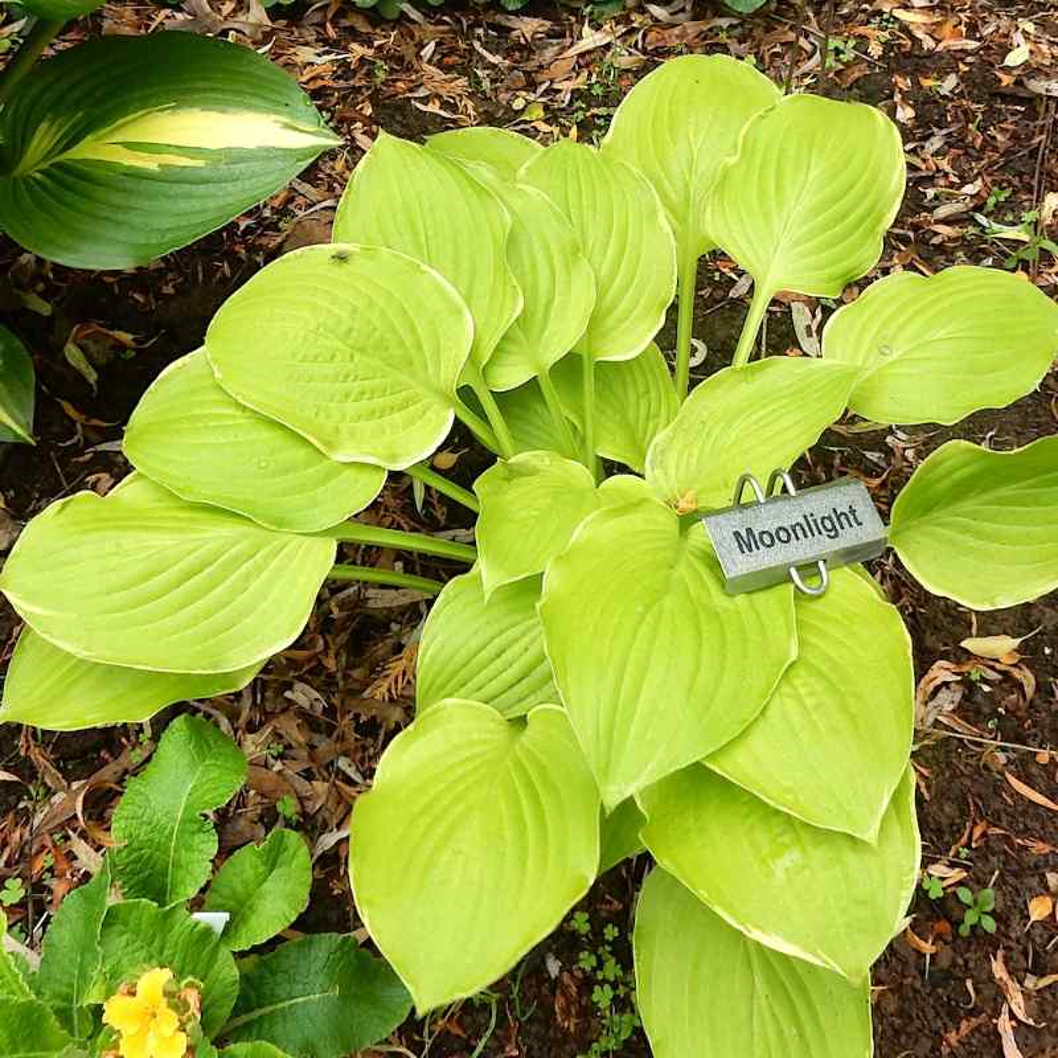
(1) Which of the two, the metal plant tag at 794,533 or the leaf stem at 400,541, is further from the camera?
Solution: leaf stem
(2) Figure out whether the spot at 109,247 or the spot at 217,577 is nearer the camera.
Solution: spot at 217,577
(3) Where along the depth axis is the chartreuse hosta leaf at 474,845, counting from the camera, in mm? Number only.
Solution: 722
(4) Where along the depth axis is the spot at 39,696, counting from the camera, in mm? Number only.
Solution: 797
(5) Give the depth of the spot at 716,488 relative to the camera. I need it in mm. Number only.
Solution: 824
